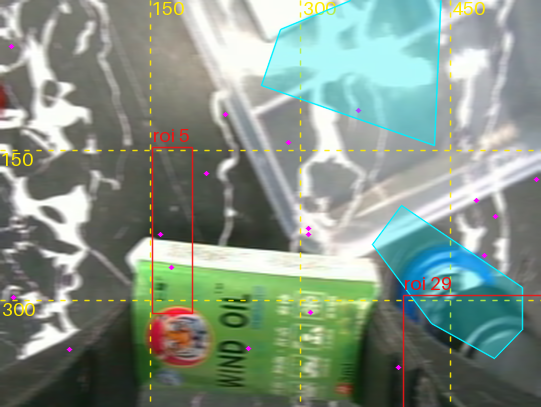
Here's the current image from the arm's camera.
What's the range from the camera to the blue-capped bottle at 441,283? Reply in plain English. About 0.208 m from the camera.
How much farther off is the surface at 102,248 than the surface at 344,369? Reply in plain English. It's 0.081 m farther away.
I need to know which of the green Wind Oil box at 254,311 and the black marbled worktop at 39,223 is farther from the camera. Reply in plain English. The black marbled worktop is the more distant one.
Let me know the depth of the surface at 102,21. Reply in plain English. It's 0.198 m away.
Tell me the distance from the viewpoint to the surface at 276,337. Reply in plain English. Its depth is about 0.128 m.
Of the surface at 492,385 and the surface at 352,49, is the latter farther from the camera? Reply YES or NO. YES
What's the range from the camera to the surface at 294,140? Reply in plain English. Estimated at 0.207 m.
